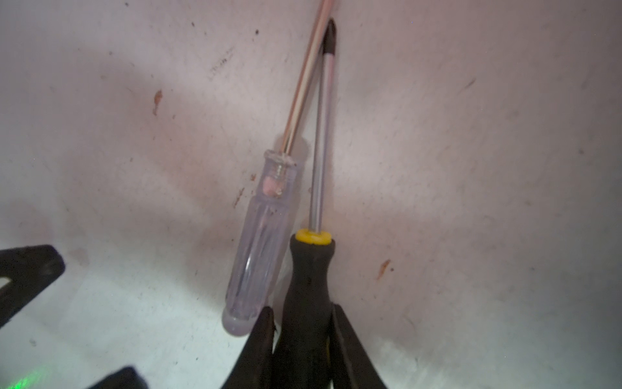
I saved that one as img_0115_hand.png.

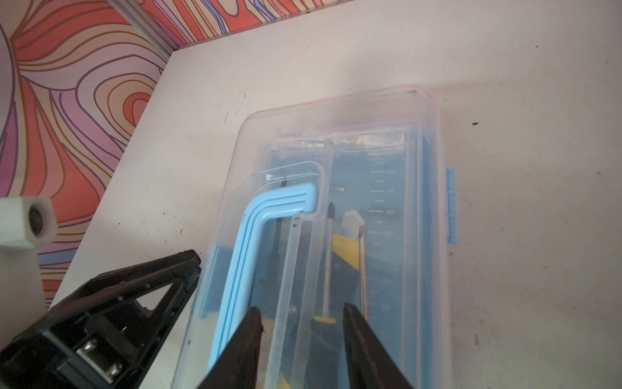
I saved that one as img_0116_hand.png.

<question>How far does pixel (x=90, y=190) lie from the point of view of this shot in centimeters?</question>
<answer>53.3 cm</answer>
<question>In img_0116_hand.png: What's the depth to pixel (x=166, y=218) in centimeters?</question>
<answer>37.9 cm</answer>
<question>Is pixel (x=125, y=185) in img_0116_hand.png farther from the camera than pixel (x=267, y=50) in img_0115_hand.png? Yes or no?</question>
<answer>Yes</answer>
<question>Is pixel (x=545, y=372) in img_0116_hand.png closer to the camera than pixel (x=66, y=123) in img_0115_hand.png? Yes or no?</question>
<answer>No</answer>
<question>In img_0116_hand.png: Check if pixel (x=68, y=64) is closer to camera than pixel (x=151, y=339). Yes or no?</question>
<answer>No</answer>
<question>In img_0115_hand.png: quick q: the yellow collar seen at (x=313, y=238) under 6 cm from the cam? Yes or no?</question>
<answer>No</answer>
